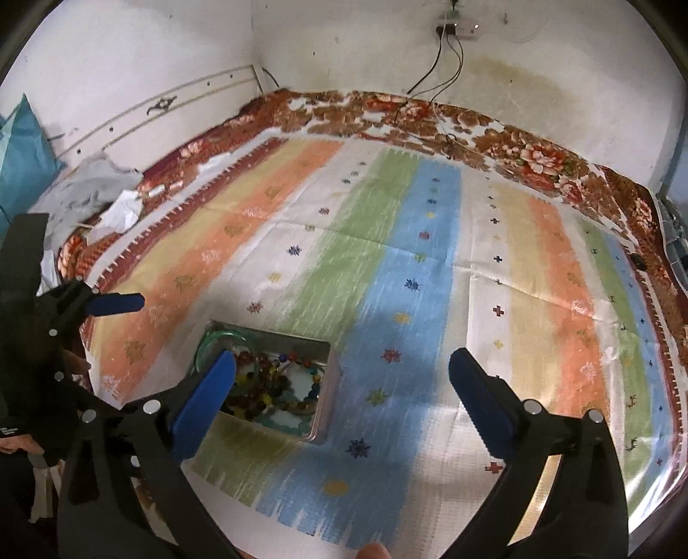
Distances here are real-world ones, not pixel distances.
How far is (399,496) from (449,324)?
228 mm

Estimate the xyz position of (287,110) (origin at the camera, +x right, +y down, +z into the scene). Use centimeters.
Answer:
(-23.2, -69.6, 91.6)

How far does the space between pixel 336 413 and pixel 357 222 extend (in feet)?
1.070

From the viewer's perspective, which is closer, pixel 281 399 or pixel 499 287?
pixel 281 399

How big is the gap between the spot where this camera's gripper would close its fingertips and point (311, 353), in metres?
0.140

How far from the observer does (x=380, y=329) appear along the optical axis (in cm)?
32.9

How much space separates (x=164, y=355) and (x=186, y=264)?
0.548 feet

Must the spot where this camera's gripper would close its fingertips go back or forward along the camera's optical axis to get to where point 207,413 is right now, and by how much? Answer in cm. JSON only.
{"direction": "back", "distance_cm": 5.1}

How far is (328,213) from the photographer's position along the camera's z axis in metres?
0.486

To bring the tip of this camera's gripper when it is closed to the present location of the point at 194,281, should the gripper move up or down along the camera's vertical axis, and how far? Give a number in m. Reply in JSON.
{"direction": "up", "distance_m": 0.032}

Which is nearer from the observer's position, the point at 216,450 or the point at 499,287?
the point at 216,450

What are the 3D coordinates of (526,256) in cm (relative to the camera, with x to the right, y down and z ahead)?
(35.0, -4.2, 41.9)

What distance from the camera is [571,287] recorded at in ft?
1.208

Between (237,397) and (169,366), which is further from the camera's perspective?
(169,366)

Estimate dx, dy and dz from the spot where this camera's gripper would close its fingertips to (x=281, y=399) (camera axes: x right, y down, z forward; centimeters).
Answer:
(-6.6, 8.9, 12.1)

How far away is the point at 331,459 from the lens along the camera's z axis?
21.5 centimetres

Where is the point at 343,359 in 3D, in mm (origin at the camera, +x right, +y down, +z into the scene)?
(0, 94, 299)

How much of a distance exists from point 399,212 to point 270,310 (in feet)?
1.000

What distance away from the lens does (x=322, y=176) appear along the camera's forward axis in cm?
57.9

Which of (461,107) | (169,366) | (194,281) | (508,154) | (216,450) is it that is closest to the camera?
(216,450)

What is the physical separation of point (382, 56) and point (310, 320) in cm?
113.3

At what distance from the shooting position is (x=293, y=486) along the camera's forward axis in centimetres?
17.1

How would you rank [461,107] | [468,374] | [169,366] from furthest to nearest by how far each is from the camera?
[461,107] → [169,366] → [468,374]

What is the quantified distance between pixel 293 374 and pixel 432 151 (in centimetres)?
72.9

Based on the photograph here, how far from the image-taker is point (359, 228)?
0.459 meters

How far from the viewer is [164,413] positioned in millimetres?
61

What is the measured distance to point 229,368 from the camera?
0.339ft
